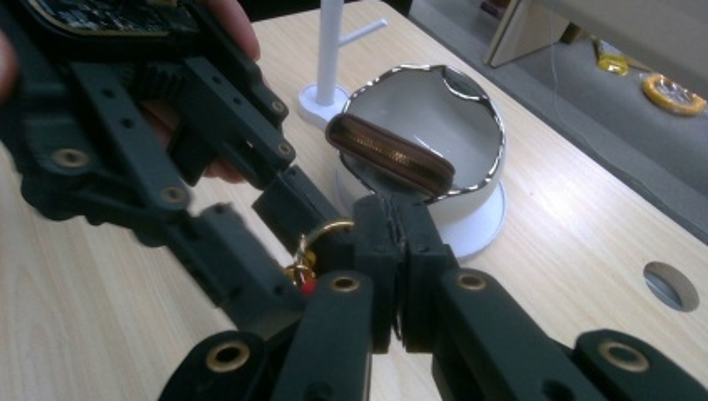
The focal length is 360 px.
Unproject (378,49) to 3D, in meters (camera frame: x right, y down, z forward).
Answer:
(0.034, -0.209, 0.501)

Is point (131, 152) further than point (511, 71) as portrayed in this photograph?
No

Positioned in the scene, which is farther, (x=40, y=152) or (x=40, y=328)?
(x=40, y=328)

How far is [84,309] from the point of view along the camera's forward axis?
24.9 cm

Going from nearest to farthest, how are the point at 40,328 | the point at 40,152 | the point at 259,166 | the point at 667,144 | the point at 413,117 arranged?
1. the point at 40,152
2. the point at 259,166
3. the point at 40,328
4. the point at 413,117
5. the point at 667,144

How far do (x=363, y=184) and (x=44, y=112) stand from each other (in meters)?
0.193

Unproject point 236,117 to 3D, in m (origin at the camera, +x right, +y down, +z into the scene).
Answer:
(-0.038, -0.027, 0.118)

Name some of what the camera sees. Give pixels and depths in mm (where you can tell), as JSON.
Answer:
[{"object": "brown bracelet", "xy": [388, 154]}, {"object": "white peg stand", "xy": [329, 50], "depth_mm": 351}]

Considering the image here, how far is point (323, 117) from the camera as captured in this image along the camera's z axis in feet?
1.251

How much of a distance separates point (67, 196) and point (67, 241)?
24.2 centimetres

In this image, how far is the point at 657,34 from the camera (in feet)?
3.815

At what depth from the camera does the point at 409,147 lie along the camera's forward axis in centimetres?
23.0

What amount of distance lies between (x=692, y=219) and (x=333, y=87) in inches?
59.77

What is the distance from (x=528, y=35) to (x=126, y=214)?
1.970 m

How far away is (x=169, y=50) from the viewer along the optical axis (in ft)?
0.419

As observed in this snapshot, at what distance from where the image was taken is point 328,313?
2.42 inches

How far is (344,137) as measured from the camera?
0.242 m

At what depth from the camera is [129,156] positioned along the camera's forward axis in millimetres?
92
